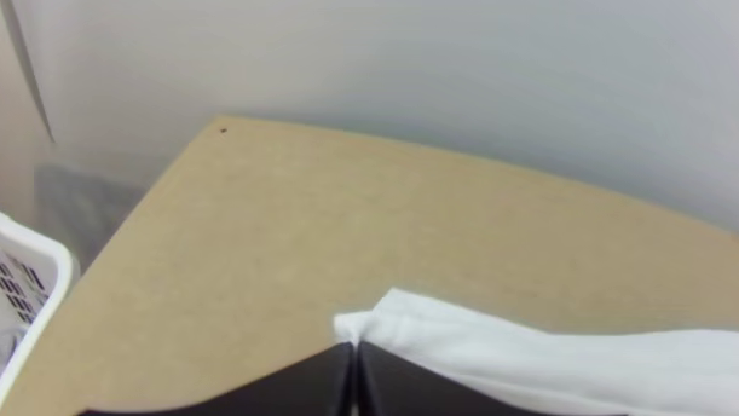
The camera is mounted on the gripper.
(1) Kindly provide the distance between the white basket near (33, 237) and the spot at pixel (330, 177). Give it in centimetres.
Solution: Approximately 29.5 cm
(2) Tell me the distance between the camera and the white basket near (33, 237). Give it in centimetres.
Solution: Approximately 30.2 cm
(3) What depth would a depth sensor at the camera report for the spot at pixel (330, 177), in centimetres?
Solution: Approximately 35.6 cm
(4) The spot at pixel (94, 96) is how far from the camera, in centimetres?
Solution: Approximately 47.0 cm
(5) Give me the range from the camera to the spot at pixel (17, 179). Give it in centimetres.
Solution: Approximately 68.8 cm
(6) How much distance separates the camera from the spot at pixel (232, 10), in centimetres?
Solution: Approximately 36.3 cm
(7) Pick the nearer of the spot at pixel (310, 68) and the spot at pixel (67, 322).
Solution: The spot at pixel (67, 322)
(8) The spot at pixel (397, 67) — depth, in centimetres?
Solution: Approximately 37.0 cm
